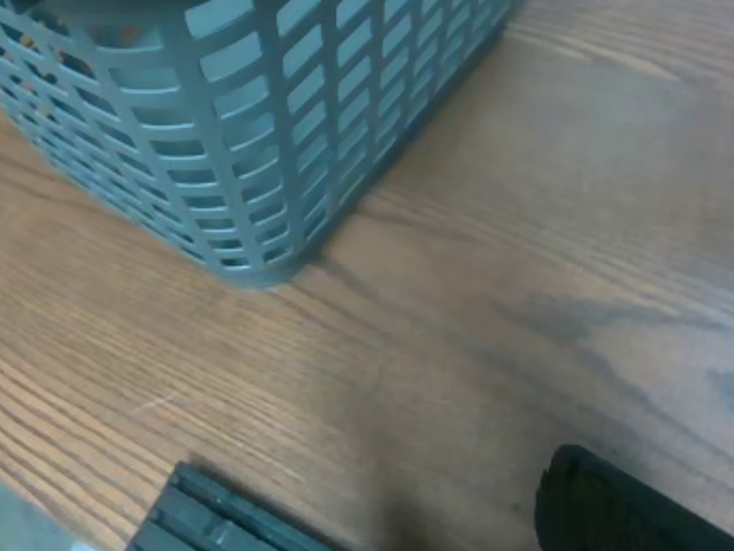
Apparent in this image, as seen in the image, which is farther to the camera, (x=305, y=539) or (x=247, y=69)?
(x=305, y=539)

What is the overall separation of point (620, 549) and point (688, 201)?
16.53 inches

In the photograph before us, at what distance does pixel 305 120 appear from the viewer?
0.330 m

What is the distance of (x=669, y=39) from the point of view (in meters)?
0.530

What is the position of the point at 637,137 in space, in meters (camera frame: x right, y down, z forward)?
(0.175, -0.092, 0.486)

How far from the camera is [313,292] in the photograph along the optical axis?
17.24 inches

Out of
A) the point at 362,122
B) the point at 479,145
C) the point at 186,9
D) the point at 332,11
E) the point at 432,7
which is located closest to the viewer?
the point at 186,9

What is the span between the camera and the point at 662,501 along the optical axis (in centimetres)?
8.2

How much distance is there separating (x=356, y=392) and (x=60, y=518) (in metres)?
0.182

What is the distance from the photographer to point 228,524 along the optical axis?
1.150 feet

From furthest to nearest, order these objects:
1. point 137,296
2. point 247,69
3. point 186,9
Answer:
1. point 137,296
2. point 247,69
3. point 186,9

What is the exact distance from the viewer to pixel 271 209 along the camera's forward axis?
34.5 centimetres

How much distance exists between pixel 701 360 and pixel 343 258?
0.671 feet

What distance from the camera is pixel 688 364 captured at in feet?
1.335

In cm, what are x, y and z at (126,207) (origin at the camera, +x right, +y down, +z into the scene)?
(-15.0, -4.2, 41.2)

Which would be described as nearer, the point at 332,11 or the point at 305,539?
the point at 332,11

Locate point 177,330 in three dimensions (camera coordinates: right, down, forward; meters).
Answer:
(-0.120, 0.035, 0.428)

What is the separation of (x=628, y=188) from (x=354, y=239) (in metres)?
0.175

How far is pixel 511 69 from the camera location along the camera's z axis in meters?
0.525

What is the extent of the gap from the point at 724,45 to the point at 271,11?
1.344ft

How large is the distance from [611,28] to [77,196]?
0.418 m

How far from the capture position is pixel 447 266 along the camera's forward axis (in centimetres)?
44.3
